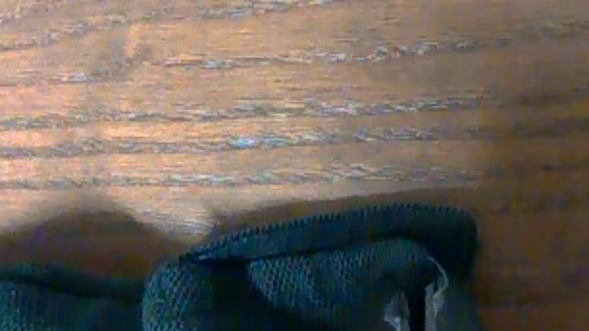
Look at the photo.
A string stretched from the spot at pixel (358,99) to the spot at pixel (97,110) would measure 0.05 metres.
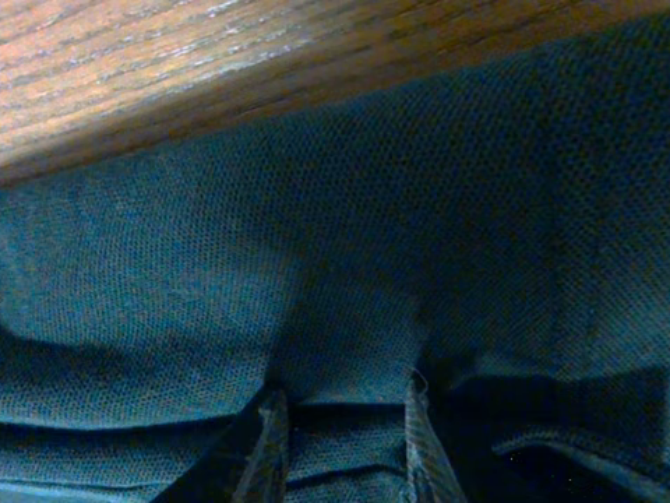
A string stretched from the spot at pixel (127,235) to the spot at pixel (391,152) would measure 0.05 metres.
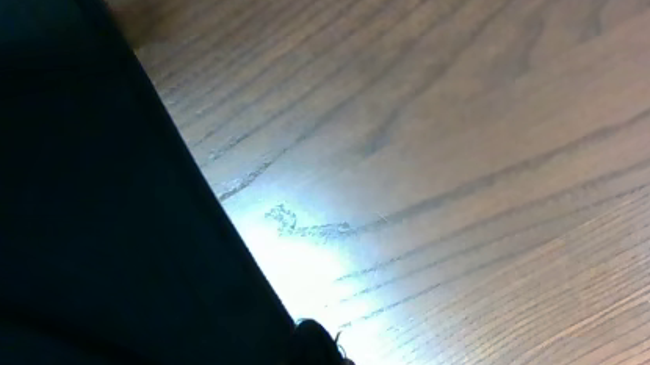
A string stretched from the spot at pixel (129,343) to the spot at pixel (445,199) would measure 0.16 metres.
